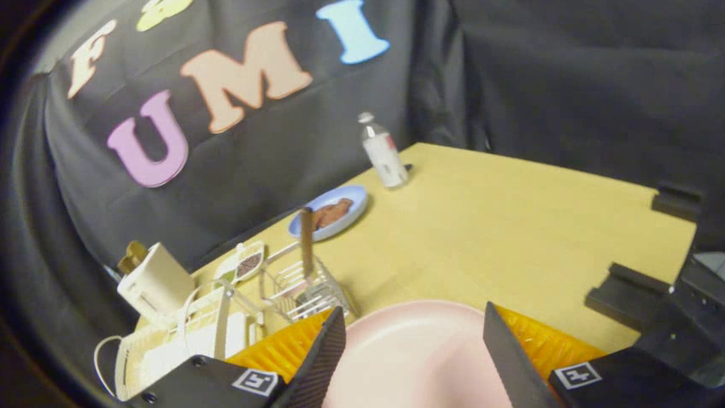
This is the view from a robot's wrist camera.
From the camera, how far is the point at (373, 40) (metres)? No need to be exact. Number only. 0.78
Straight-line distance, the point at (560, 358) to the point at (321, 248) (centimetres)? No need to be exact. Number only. 46
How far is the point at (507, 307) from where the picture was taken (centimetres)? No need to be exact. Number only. 22
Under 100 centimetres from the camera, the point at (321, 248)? yes
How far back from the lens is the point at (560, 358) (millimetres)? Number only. 68
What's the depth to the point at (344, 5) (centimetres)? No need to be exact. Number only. 73
